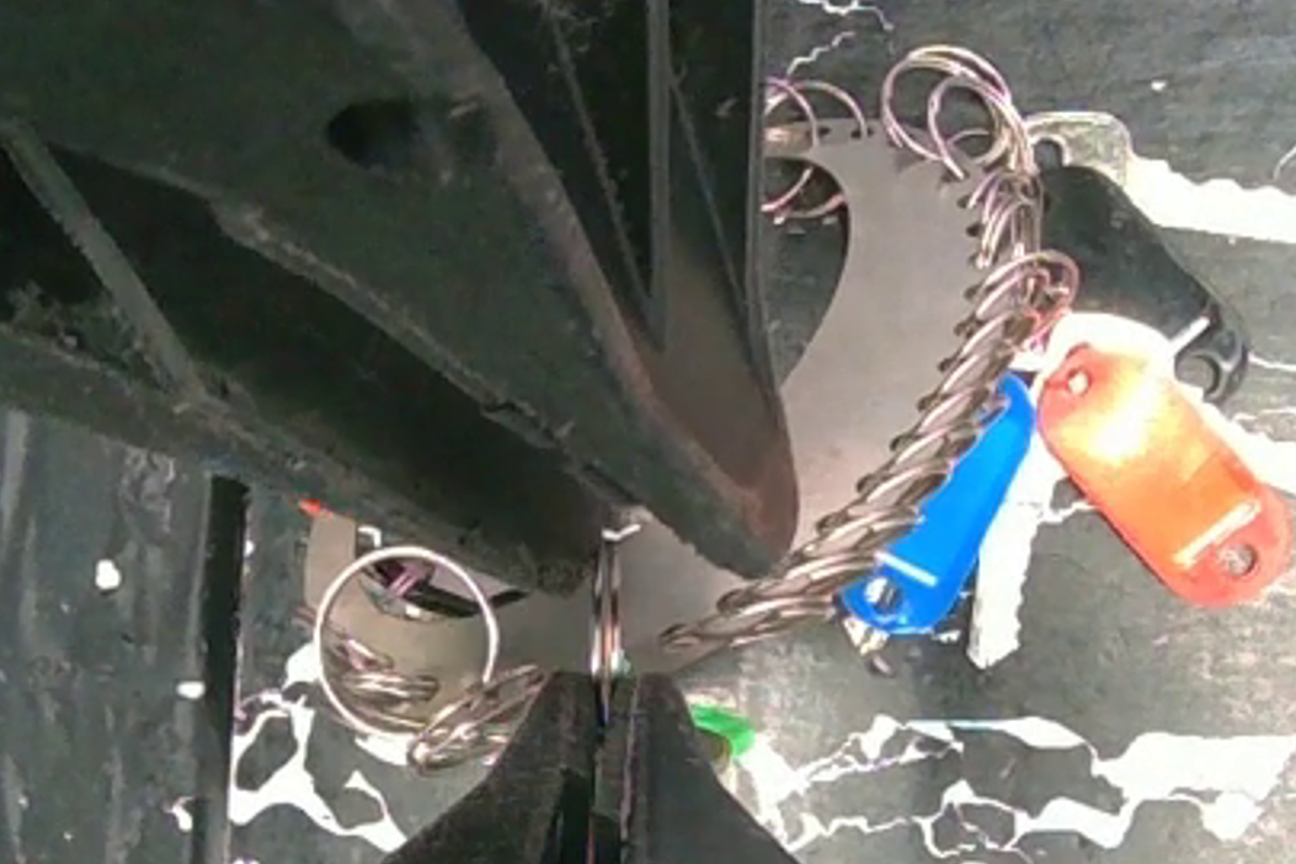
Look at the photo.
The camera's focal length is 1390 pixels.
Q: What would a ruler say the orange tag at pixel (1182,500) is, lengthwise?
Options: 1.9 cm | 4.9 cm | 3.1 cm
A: 4.9 cm
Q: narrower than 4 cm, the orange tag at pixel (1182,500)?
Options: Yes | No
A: Yes
